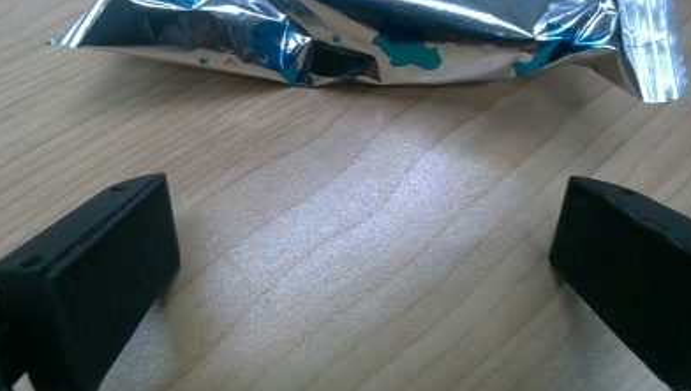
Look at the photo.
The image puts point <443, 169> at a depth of twelve centimetres.
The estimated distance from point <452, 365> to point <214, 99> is eleven centimetres.
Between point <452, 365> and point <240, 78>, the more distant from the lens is point <240, 78>.
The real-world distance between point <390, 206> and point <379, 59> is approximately five centimetres.
